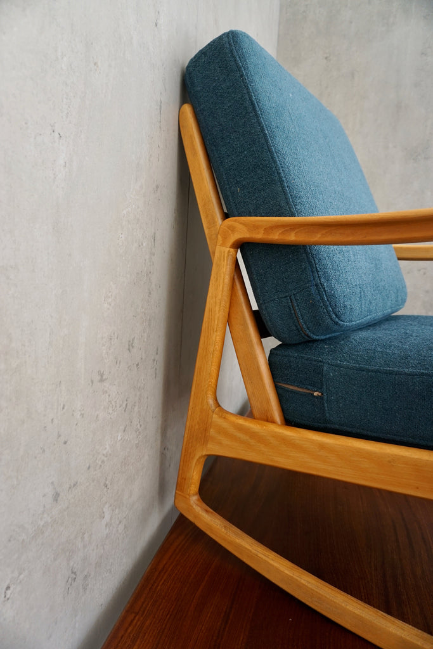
Q1. depth from camera for the blue back cushion at (289,182)
Tell me briefly.
A1. 90.6 centimeters from the camera.

